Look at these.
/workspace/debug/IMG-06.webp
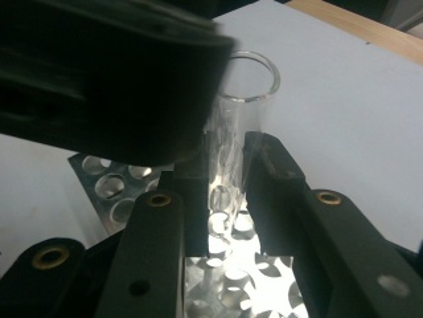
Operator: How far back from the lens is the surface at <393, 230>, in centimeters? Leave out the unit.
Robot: 22.8
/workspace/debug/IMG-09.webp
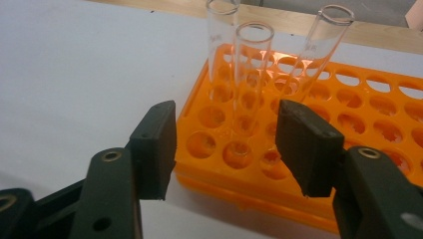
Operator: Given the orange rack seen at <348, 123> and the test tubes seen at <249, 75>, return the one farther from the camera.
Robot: orange rack
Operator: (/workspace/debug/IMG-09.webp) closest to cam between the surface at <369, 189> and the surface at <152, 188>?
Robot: surface at <369, 189>
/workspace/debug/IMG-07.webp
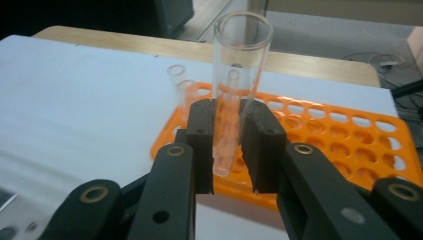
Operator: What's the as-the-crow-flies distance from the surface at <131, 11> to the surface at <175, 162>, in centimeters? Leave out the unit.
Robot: 163.6
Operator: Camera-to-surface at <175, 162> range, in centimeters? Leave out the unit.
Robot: 6.9
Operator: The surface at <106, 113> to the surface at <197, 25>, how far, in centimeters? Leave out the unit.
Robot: 195.1
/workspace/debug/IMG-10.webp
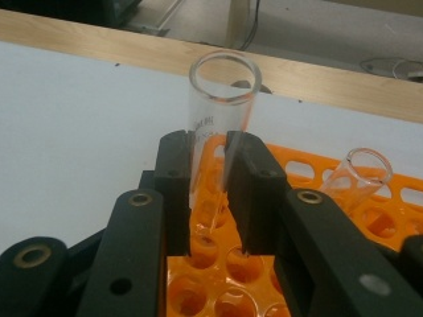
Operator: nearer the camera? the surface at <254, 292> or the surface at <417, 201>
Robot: surface at <254, 292>
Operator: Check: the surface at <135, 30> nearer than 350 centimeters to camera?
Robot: yes
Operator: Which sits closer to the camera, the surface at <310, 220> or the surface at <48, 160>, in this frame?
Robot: surface at <310, 220>
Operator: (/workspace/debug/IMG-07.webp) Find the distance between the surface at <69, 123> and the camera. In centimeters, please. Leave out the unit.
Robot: 31.5
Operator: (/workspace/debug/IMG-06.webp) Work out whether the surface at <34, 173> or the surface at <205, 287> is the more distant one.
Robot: surface at <34, 173>
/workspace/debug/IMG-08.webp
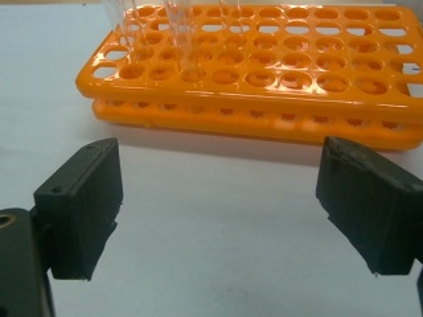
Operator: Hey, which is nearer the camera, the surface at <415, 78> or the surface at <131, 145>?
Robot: surface at <415, 78>
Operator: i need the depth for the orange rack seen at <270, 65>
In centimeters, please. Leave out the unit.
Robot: 19.9
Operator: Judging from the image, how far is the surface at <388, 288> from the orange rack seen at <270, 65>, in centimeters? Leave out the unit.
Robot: 14.9
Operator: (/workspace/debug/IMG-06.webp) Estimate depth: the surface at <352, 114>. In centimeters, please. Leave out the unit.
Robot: 31.2
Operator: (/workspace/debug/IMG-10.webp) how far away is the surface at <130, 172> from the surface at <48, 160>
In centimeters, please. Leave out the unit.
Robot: 7.0
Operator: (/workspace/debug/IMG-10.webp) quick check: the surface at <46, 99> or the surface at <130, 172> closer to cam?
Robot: surface at <130, 172>
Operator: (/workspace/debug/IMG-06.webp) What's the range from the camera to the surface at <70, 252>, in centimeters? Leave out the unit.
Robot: 6.1
